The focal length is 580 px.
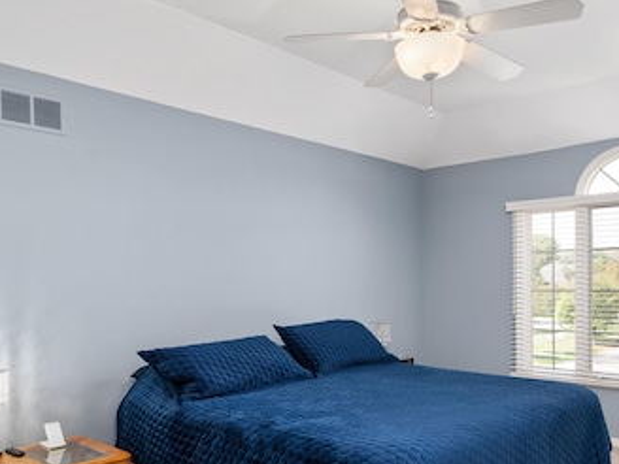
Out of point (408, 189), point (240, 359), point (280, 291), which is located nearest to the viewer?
point (240, 359)

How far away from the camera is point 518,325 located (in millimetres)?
4796

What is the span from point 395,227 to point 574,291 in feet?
5.35

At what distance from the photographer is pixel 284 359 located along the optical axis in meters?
3.47

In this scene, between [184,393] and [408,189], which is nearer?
[184,393]

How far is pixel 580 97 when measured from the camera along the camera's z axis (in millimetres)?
4128

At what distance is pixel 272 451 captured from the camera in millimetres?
2233

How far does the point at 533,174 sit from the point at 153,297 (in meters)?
3.17

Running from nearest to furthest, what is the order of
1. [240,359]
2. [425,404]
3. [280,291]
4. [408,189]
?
[425,404]
[240,359]
[280,291]
[408,189]

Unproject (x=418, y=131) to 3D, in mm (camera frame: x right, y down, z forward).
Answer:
(937, -843, 5018)

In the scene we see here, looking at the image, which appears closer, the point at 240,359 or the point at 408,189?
the point at 240,359

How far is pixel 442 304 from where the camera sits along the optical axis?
530 cm

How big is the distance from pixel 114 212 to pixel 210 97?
958 mm

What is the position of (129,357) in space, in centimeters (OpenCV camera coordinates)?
(-103, 74, 341)

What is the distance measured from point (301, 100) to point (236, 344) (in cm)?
177

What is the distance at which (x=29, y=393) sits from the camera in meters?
3.03

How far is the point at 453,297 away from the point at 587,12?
2.80 meters

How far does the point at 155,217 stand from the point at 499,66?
212 centimetres

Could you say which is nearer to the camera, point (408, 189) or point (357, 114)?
point (357, 114)

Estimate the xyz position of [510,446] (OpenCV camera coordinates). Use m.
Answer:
(0.85, 0.91, 2.32)

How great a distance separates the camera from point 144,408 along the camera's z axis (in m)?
3.05

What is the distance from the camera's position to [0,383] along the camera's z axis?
8.72 feet

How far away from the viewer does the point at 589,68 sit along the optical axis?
12.3 ft
